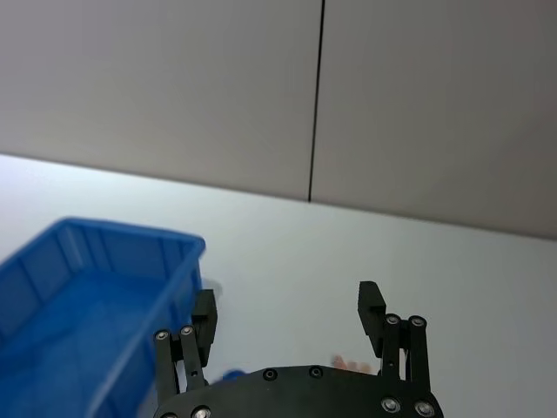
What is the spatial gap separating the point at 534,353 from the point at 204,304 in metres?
0.343

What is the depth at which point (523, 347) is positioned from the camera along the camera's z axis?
335 mm

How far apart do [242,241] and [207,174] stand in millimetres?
178

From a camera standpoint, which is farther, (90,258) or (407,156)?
(407,156)

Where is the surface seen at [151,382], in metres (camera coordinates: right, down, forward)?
(-0.110, 0.152, 0.299)

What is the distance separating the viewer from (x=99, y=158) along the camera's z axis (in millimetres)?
646

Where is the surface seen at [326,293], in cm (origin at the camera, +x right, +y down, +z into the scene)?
(5.8, 9.8, 40.0)

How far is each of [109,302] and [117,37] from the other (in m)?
0.395

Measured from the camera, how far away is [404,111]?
1.499 feet

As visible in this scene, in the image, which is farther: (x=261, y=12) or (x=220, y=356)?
(x=261, y=12)

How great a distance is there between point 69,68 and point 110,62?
8.1 cm

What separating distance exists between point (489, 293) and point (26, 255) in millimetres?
506

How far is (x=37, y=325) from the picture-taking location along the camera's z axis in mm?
347

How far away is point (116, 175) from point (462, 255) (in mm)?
584

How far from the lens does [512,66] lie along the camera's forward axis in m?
0.394

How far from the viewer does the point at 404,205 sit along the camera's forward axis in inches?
20.72

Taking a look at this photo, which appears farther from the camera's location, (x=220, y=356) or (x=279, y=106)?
(x=279, y=106)

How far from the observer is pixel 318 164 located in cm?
53.4

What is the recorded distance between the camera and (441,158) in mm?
472

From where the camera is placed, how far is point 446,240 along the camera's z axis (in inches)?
18.89

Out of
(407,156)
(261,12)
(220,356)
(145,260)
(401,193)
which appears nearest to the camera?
(220,356)

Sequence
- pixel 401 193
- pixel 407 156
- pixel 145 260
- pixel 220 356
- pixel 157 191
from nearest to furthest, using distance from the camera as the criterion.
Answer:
pixel 220 356 → pixel 145 260 → pixel 407 156 → pixel 401 193 → pixel 157 191

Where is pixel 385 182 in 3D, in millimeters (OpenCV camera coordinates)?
(165, -41, 517)
